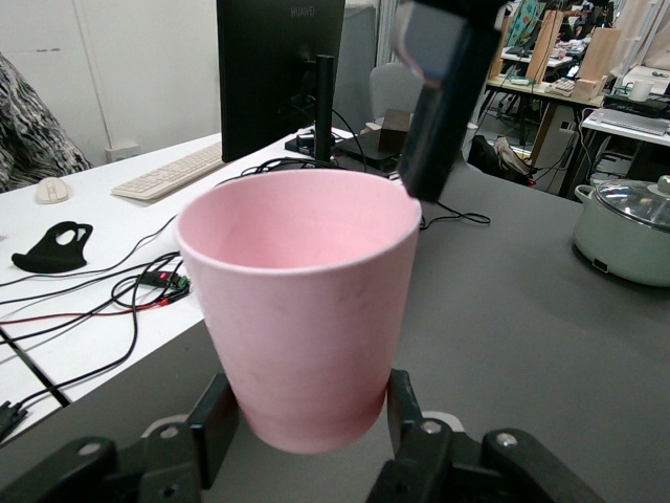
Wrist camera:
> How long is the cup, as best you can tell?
About 97 mm.
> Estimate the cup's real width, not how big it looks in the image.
About 57 mm.
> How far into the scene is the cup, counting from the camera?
About 91 mm.
